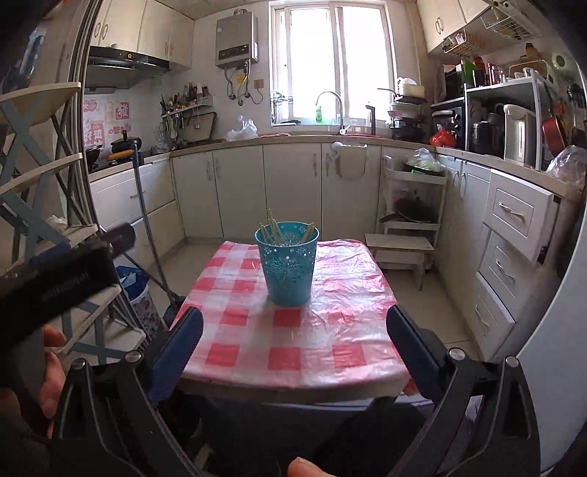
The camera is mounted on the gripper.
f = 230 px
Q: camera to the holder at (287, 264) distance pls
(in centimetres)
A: 44 cm
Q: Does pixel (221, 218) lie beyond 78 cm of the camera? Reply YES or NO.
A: YES
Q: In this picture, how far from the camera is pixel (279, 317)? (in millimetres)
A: 472 mm
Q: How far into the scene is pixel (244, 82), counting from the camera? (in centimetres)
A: 157 cm
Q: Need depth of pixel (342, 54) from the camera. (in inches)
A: 56 in
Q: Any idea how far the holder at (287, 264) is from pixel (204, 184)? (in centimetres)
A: 135 cm
